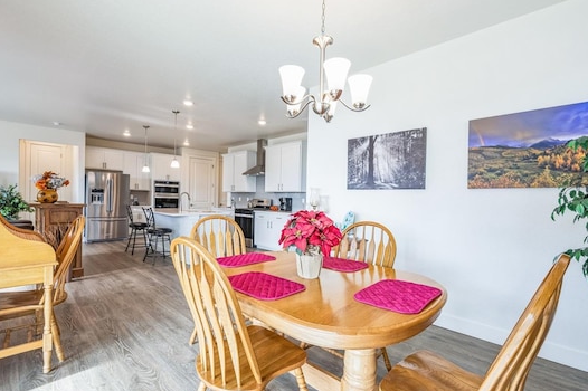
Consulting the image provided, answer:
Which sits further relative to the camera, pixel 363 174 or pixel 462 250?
pixel 363 174

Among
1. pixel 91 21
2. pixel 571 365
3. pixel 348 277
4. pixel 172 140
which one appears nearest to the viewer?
pixel 348 277

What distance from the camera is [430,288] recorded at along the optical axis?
1.38 metres

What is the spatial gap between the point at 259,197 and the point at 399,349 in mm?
5511

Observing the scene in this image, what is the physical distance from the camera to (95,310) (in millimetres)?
2805

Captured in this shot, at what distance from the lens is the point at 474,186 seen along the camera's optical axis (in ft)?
7.92

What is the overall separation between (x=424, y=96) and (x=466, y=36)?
1.83 feet

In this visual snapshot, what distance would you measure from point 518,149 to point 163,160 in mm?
7419

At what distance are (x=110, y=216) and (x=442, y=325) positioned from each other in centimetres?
703

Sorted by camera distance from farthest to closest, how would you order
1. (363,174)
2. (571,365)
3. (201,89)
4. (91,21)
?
(201,89) > (363,174) > (91,21) > (571,365)

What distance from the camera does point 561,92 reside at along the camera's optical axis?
208 cm

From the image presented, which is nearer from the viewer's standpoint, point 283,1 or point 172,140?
point 283,1

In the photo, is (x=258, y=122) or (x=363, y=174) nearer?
(x=363, y=174)

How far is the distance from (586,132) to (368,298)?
201 centimetres

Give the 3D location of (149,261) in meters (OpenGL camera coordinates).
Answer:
(-2.47, -1.14, -4.88)

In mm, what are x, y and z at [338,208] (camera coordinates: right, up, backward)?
(523, -155, -3403)

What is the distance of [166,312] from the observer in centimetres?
280

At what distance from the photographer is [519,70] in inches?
88.6

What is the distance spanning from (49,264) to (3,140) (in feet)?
18.6

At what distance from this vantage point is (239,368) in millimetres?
1081

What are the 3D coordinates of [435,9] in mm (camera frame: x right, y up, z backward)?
(1057, 1389, -2165)

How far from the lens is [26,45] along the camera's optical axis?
2.76 metres

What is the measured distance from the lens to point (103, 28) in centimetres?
246
